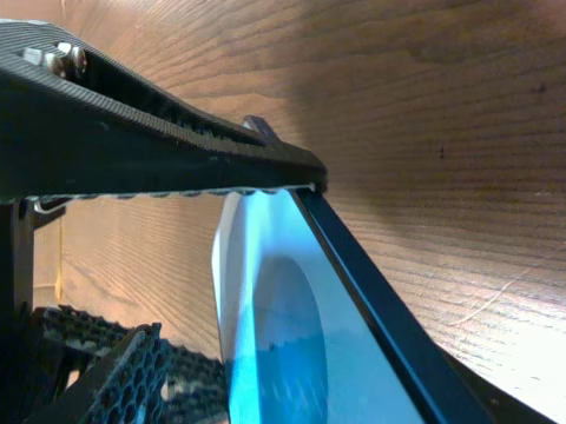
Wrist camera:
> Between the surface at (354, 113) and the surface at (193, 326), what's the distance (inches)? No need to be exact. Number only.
9
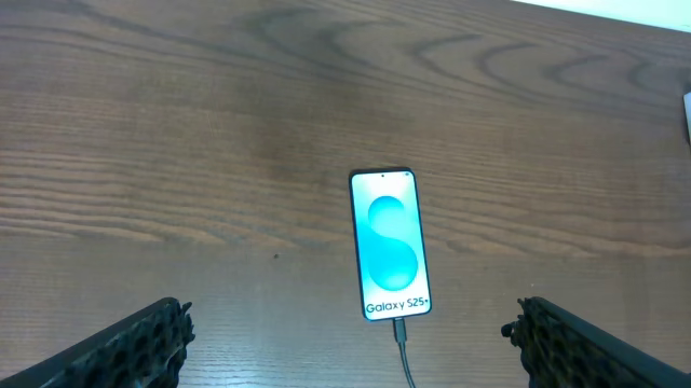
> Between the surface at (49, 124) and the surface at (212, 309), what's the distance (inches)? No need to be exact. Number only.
10
